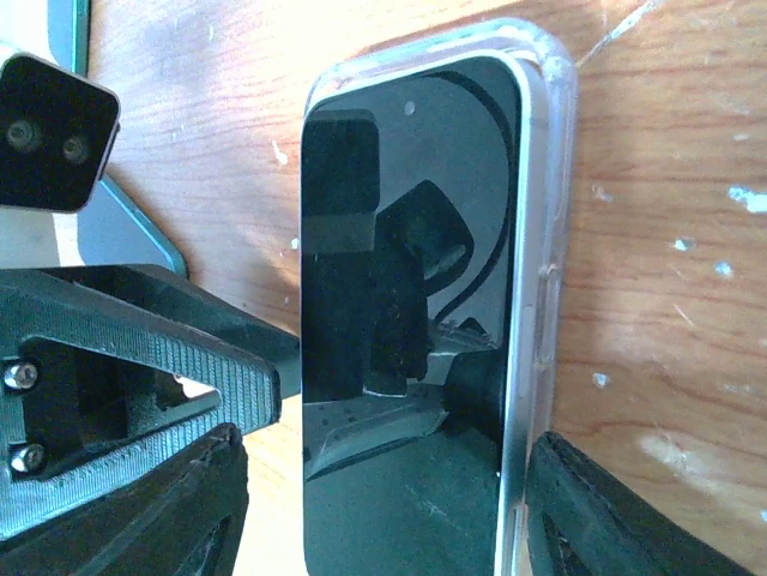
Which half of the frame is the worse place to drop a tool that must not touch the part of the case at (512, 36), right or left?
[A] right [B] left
[A]
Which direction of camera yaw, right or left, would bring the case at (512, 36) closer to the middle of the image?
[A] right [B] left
[A]
